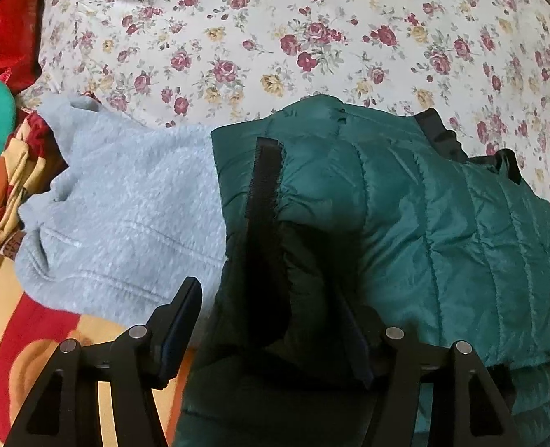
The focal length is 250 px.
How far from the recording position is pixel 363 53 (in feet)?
0.725

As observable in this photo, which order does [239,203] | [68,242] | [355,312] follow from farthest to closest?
1. [68,242]
2. [239,203]
3. [355,312]

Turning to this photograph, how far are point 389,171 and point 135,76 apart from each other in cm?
31.4

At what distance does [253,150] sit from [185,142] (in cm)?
9.6

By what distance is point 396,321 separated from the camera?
109 mm

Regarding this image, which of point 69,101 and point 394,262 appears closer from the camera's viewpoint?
point 394,262

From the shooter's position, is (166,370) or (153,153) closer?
(166,370)

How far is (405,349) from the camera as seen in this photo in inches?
2.59

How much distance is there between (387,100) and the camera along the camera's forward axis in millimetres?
235

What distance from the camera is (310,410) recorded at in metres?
0.105

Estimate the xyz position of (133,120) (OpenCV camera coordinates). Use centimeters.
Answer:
(-17.6, -13.0, 26.5)

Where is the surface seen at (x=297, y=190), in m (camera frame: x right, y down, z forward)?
(0.011, -0.016, 0.121)

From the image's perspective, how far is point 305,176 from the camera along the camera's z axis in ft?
0.405

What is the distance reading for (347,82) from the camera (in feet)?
0.771

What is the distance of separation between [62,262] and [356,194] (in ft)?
0.765

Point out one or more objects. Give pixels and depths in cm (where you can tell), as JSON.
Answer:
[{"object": "patterned blanket", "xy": [0, 345]}, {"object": "flowered sheet", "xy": [268, 36], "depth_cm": 23.2}, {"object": "black trim strip", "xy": [264, 184]}, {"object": "green jacket", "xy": [453, 242], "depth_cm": 12.6}, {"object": "grey fleece", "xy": [124, 217], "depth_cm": 16.4}]

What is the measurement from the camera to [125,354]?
6.0cm
